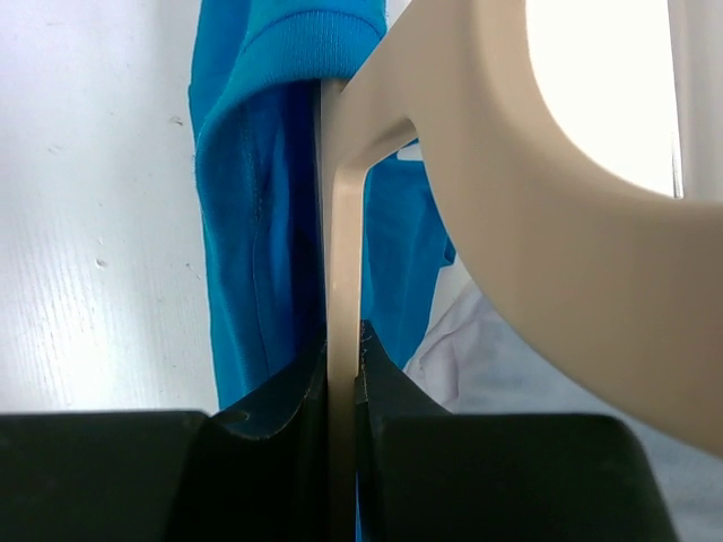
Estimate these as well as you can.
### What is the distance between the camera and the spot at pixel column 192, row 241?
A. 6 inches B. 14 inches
B

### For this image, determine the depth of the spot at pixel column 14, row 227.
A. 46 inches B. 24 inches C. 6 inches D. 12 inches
D

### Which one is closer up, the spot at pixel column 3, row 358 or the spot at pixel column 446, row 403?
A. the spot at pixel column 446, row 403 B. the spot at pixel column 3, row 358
B

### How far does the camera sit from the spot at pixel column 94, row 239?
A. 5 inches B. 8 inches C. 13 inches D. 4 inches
C

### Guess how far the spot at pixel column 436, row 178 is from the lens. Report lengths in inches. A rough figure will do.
3 inches.

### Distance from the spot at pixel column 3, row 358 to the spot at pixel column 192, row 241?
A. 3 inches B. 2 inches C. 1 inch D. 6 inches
D

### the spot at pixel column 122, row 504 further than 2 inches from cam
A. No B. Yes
A

